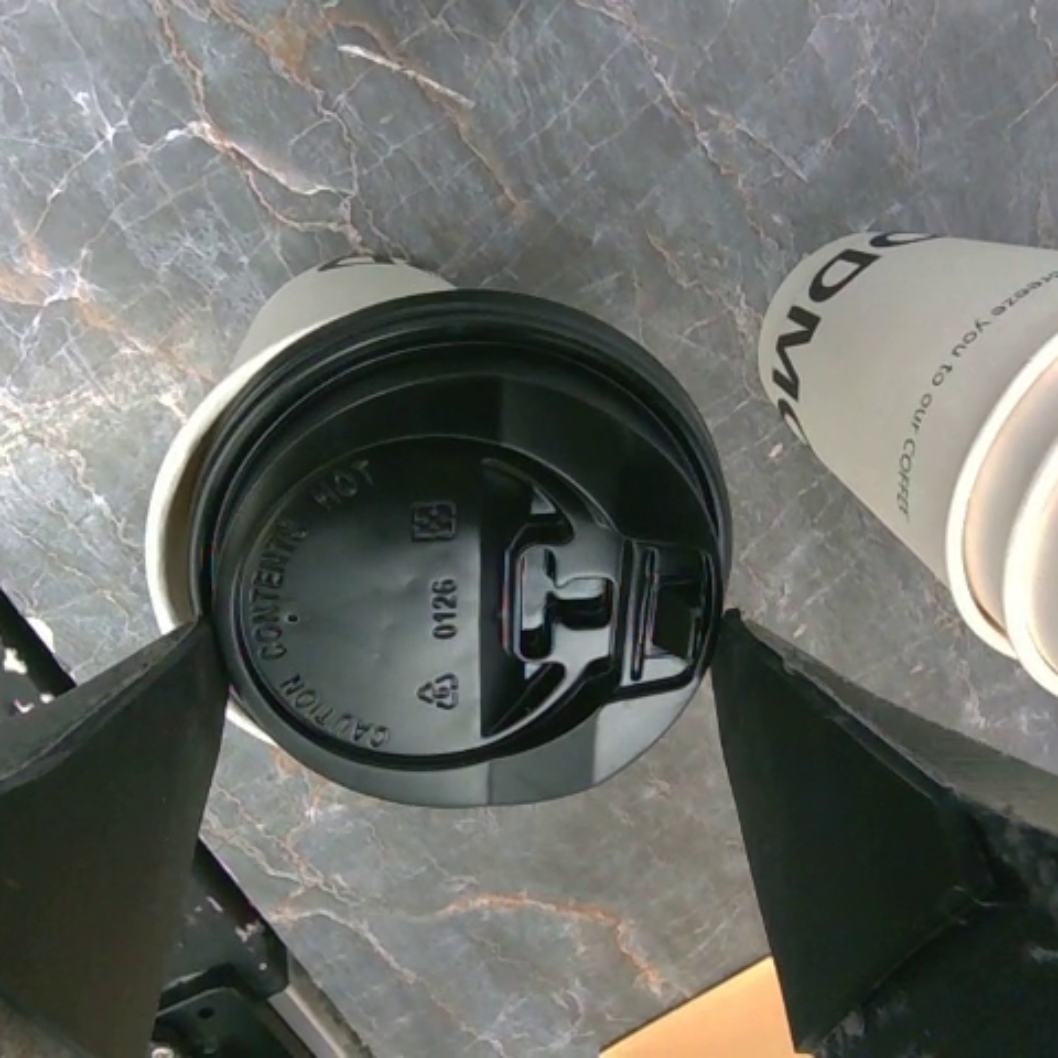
How wide is the black lid where the fingers would close on it? (in cm)
Answer: Roughly 8.1cm.
nearer the camera? the white printed cup seen at (355,281) or the black lid
Answer: Looks like the black lid.
How far would I have to move to get from the black lid seen at (459,567) to the white printed cup seen at (355,281) in a straight line? (in cm)
Answer: roughly 9.4cm
